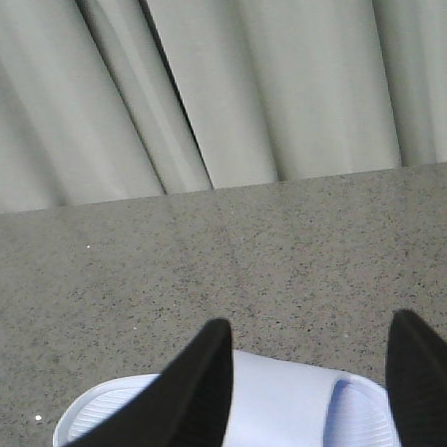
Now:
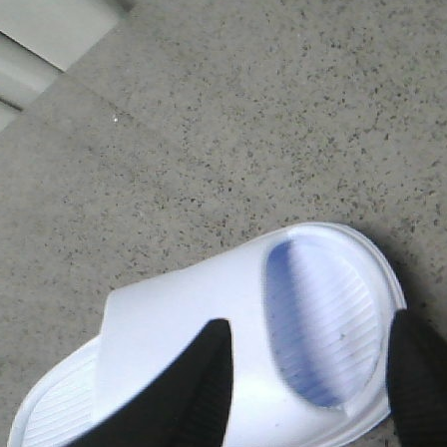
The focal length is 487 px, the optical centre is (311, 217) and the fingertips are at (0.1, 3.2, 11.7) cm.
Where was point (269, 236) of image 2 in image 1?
[337, 372]
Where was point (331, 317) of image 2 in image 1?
[356, 444]
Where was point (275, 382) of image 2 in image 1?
out of view
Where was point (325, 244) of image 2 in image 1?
[373, 397]
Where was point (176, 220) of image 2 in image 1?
[259, 328]
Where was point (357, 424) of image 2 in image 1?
out of view
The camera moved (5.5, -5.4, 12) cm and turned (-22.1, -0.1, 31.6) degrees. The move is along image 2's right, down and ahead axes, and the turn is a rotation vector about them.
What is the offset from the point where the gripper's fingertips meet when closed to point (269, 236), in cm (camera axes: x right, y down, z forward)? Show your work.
In image 1: (337, 372)
Lens distortion: small
With the camera's turn undone = (337, 372) rotated by (22.1, 0.1, -31.6) degrees = (361, 153)
Parallax in x = 361 − 269 = 92 px
Pixels from centre = 361 − 311 = 50 px
Depth = (focal length × move right − pixels from centre × move ahead) / parallax = (487 × 5.5 − 50 × 12) / 92 = (2678.5 − 600) / 92 = 2078.5 / 92 = 22.6 cm
Right of the camera = (x − centre x) × depth / focal length = (269 − 311) × 22.6 / 487 = -1.9 cm
Down from the camera = (y − centre y) × depth / focal length = (236 − 217) × 22.6 / 487 = 0.9 cm
From the fingertips = (right, down, depth) − fingertips = (-1.9, 0.9, 22.6) − (0.1, 3.2, 11.7) = (-2.0, -2.3, 10.9) cm
Between the fingers? no
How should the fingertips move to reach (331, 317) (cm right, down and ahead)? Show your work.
In image 1: (356, 444)
Lens distortion: small
With the camera's turn undone = (356, 444) rotated by (22.1, 0.1, -31.6) degrees = (408, 199)
Parallax in y = 199 − 317 = -118 px
Pixels from centre = 199 − 217 = -18 px
Depth = (focal length × move down − pixels from centre × move ahead) / parallax = (487 × (-5.4) − (-18) × 12) / (-118) = (-2629.8 − (-216)) / (-118) = -2413.8 / (-118) = 20.5 cm
Right of the camera = (x − centre x) × depth / focal length = (331 − 311) × 20.5 / 487 = 0.8 cm
Down from the camera = (y − centre y) × depth / focal length = (317 − 217) × 20.5 / 487 = 4.2 cm
From the fingertips = (right, down, depth) − fingertips = (0.8, 4.2, 20.5) − (0.1, 3.2, 11.7) = (0.7, 1.0, 8.8) cm
Between the fingers? no
